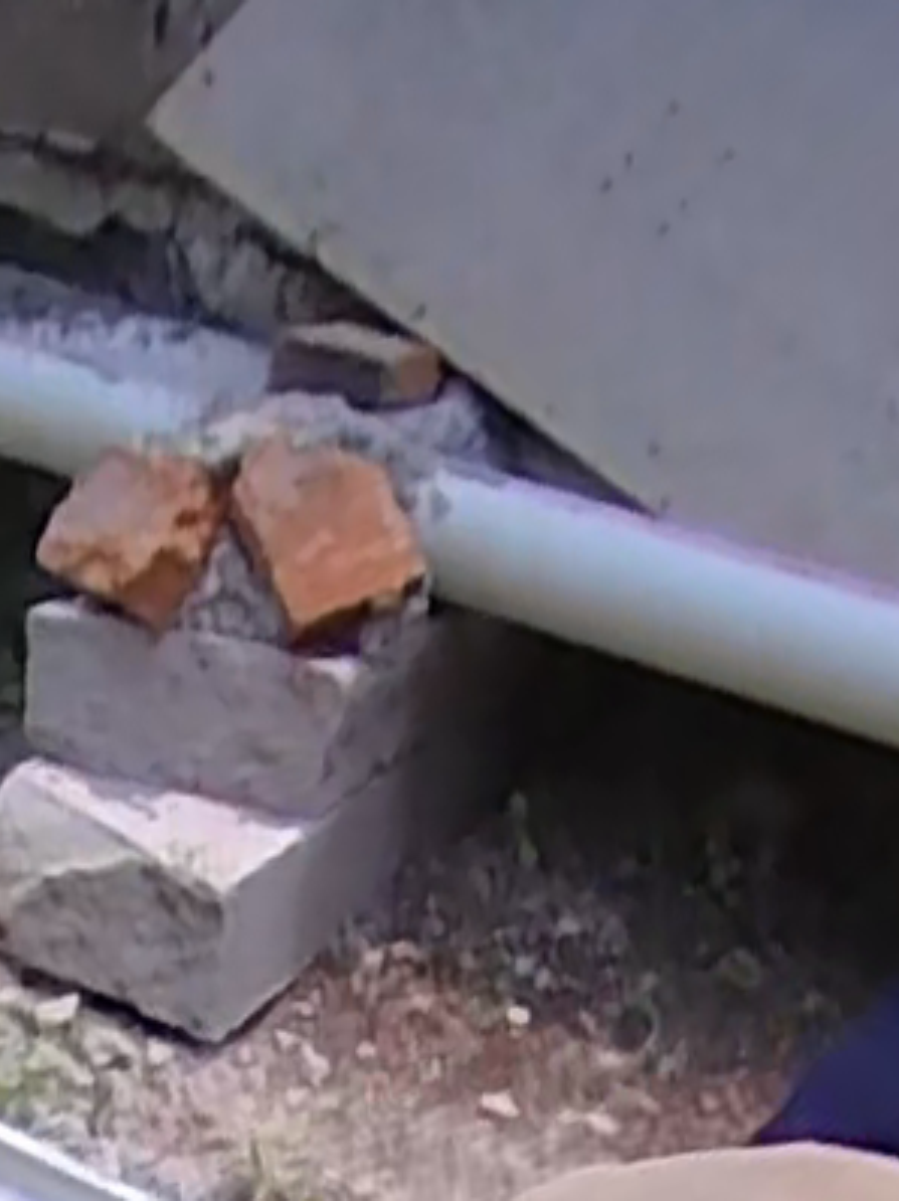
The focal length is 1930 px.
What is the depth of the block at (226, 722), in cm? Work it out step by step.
Edges: (23, 694), (410, 719)
Real span ≈ 25.6 cm
Span in the image = √((410 − 23)² + (719 − 694)²) = 388 px
Distance = focal length × real span / span in the image = 1930 × 25.6 / 388 = 127.3 cm
